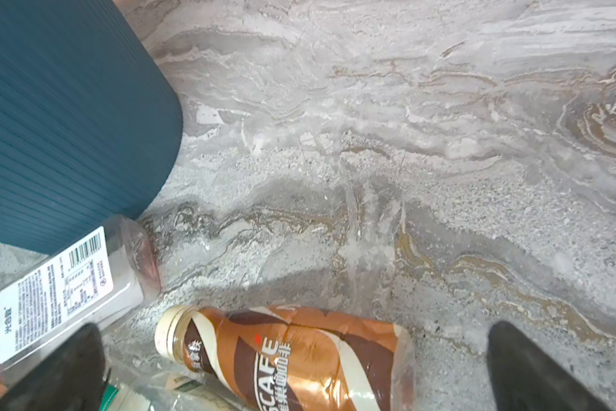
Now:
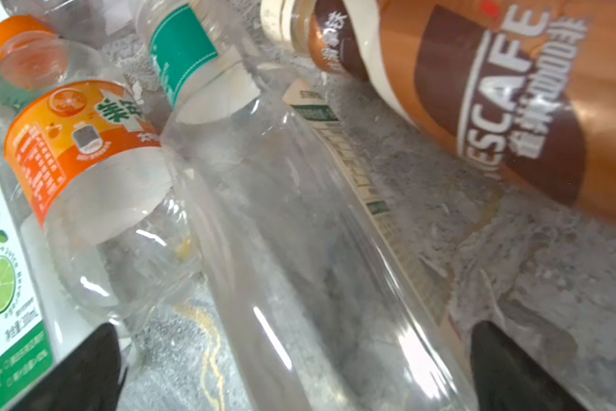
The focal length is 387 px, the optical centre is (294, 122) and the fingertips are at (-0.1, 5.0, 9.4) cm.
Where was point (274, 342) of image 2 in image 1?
out of view
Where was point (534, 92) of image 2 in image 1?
[278, 383]
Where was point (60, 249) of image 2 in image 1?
out of view
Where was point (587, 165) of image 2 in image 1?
out of view
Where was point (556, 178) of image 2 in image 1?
out of view
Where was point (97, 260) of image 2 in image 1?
out of view
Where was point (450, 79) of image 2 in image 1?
[247, 379]
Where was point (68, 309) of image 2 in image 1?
out of view
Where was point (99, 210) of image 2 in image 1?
out of view
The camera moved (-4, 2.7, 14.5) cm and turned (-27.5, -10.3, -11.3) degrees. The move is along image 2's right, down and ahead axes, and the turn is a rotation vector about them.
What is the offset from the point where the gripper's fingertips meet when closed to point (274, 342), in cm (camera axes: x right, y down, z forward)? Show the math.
Match in image 1: out of view, so can't triangulate
Depth by eye ≈ 10.8 cm
Right of the camera ≈ -0.5 cm
Down from the camera ≈ 5.7 cm
Offset = (right, down, depth) - fingertips = (-0.5, 5.7, 10.8) - (-0.1, 5.0, 9.4) = (-0.4, 0.7, 1.4) cm
Is that point where the fingertips would close? maybe
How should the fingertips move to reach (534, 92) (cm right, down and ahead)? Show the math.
Match in image 1: (278, 383)
Lens distortion: small
Without the rotation = (278, 383) rotated by (27.5, 10.3, 11.3) degrees = (320, 166)
Parallax in x = 320 - 534 = -214 px
Pixels from centre = 320 - 294 = 26 px
Depth = (focal length · move right - pixels from centre · move ahead) / parallax = (387 · (-4) - 26 · 14.5) / (-214) = (-1548 - 377) / (-214) = -1925 / (-214) = 9.0 cm
Right of the camera = (x - centre x) · depth / focal length = (534 - 294) · 9.0 / 387 = 5.6 cm
Down from the camera = (y - centre y) · depth / focal length = (92 - 122) · 9.0 / 387 = -0.7 cm
Offset = (right, down, depth) - fingertips = (5.6, -0.7, 9.0) - (-0.1, 5.0, 9.4) = (5.7, -5.7, -0.4) cm
Is that point where the fingertips would close? no
